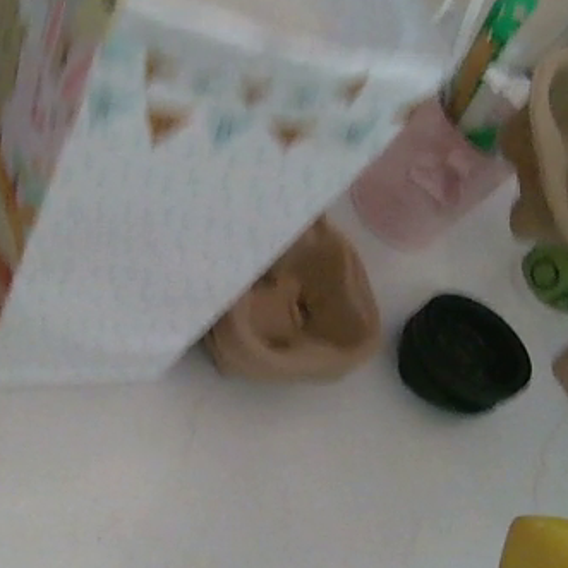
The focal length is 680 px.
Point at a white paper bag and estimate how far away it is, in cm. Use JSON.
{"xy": [157, 184], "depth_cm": 25.0}
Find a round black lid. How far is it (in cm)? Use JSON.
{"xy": [460, 352], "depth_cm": 49.0}
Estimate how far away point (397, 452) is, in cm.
46.6
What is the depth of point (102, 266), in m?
0.29
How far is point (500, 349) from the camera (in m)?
0.50
